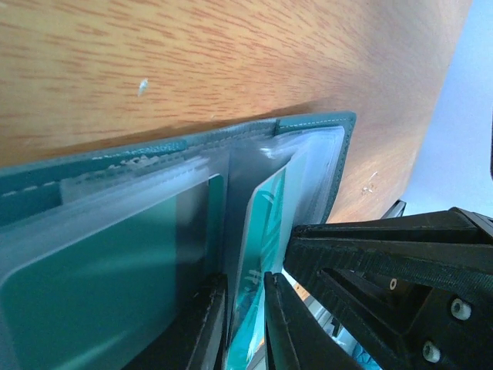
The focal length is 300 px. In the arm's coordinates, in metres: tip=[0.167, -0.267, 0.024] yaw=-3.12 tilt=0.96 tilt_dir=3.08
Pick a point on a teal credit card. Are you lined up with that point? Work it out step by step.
Teal credit card: pixel (273, 204)
Going straight down, the gripper lands at: (242, 287)
Gap right in the image ≈ 0.016 m
Gap up in the image ≈ 0.025 m
Image right, in the arm's axes = (cos(yaw), sin(yaw)) = (cos(-3.12), sin(-3.12)) = (-1.000, -0.022)
Image up, in the arm's axes = (-sin(yaw), cos(yaw)) = (0.022, -1.000)
Move = gap right · image right + gap up · image up = 0.016 · (-1.000, -0.022) + 0.025 · (0.022, -1.000) = (-0.015, -0.025) m
New position = tip + move = (0.167, -0.267) + (-0.015, -0.025) = (0.152, -0.292) m
Length of the move = √((-0.015)² + (-0.025)²) = 0.029 m
Lined up (within 0.02 m)? 0.029 ≥ 0.02, so no
